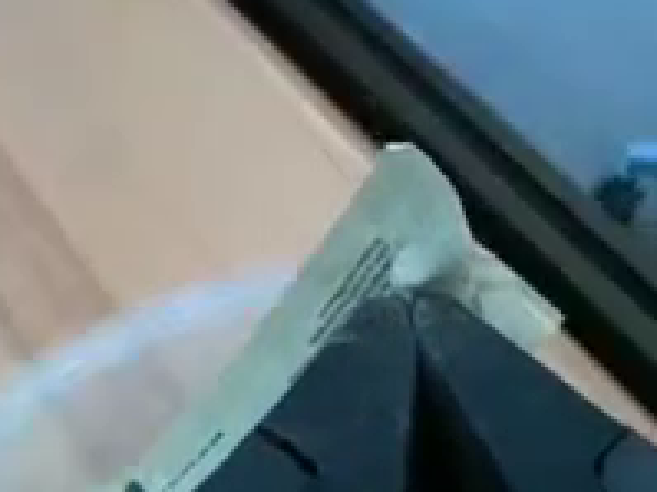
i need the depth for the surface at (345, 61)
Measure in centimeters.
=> 24.9 cm
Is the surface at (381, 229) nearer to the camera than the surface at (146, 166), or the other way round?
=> the surface at (381, 229)
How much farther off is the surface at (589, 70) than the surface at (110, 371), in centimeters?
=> 91.7 cm
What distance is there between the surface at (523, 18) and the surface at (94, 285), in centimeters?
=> 96.6 cm
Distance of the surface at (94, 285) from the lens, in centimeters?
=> 23.1 cm
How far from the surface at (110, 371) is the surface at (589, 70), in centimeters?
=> 98.5 cm
